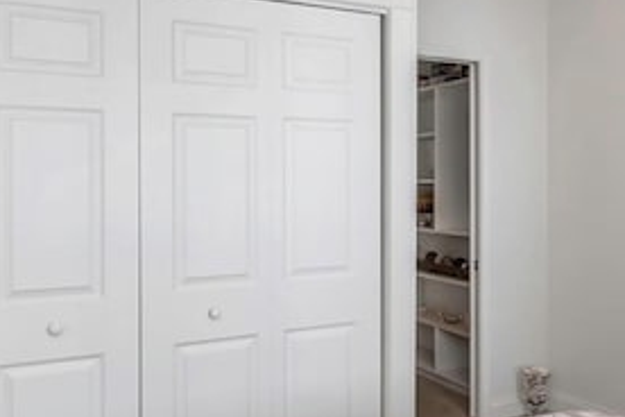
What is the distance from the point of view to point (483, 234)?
4.03m

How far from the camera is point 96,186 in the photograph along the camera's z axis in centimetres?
253

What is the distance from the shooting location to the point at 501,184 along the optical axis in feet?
13.3

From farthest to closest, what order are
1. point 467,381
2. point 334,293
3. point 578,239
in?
point 467,381, point 578,239, point 334,293

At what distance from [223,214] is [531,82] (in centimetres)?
223

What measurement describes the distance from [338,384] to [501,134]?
1.85 metres

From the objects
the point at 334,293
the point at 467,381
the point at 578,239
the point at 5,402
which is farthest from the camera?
the point at 467,381

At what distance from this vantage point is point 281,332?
283 cm

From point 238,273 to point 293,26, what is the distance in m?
0.93

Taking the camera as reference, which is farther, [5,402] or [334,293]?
[334,293]

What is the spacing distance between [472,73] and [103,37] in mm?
2180

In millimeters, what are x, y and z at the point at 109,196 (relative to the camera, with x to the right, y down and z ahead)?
(-644, -42, 2553)

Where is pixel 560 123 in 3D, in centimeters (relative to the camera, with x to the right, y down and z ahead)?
(142, -49, 410)

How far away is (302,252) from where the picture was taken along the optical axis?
2.86m

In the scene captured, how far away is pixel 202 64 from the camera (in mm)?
2677

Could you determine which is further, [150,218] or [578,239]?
[578,239]

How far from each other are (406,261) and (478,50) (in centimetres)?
156

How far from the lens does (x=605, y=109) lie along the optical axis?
3.81 meters

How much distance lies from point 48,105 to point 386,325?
1.46m

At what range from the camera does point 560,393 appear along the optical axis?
13.6ft

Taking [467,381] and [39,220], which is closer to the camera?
[39,220]

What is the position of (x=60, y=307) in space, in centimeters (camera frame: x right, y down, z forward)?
(-78, 31, 250)

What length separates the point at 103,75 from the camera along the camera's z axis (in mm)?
2536
